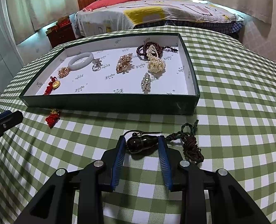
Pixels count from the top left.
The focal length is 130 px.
Weighing the point at 82,7 against the point at 205,180 for camera distance, the nearer is the point at 205,180.
Measured point to point, the point at 181,158 and the point at 132,113 are 3.7 in apart.
From the lens, the point at 69,38 is about 65.5 in away.
The point at 132,113 has a depth from the camera of 6.4 in.
Between the point at 181,158 and the point at 88,35, the one that comes first in depth is the point at 181,158.
The depth of the point at 209,28 is 27.7 in.
